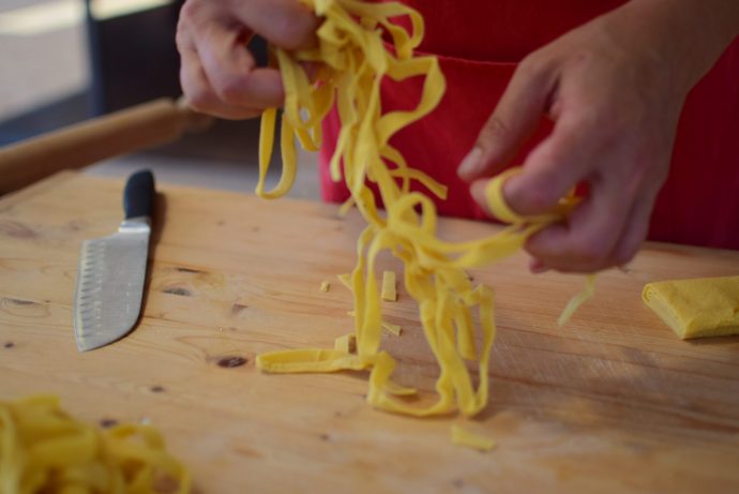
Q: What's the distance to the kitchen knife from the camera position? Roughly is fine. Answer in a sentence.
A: The z-distance from the camera to the kitchen knife is 45 inches.
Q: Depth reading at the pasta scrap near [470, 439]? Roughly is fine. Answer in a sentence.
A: In this image, the depth of the pasta scrap near [470, 439] is roughly 36 inches.
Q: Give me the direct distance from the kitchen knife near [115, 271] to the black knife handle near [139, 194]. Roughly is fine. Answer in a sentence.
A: A straight line from the kitchen knife near [115, 271] to the black knife handle near [139, 194] would be 7 inches long.
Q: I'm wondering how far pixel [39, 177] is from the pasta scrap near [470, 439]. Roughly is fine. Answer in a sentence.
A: Measured point to point, the pasta scrap near [470, 439] and pixel [39, 177] are 29 inches apart.
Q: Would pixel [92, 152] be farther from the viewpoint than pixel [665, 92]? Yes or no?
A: yes
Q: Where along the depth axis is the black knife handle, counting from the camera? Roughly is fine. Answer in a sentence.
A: The camera sees the black knife handle at a depth of 51 inches.
